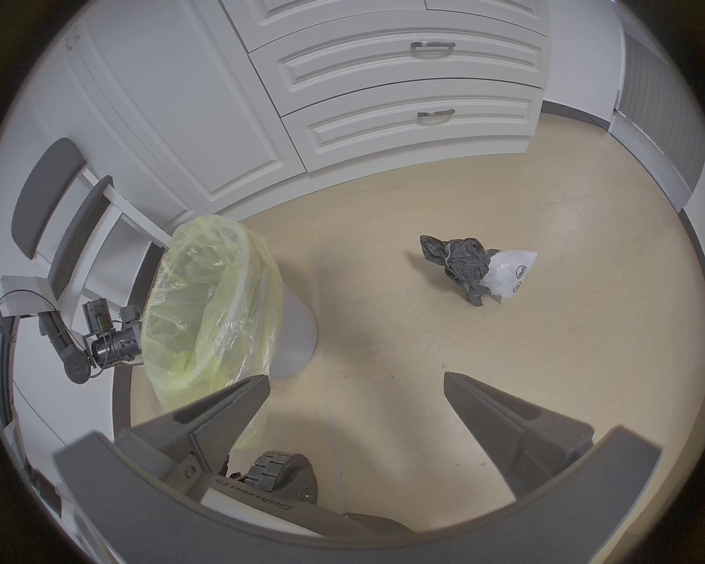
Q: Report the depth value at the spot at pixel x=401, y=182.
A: 0.521 m
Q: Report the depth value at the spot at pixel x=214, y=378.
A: 0.139 m
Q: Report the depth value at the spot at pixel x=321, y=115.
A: 0.378 m
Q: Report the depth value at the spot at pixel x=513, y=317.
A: 0.290 m
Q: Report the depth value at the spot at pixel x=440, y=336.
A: 0.316 m
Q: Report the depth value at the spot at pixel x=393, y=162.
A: 0.531 m
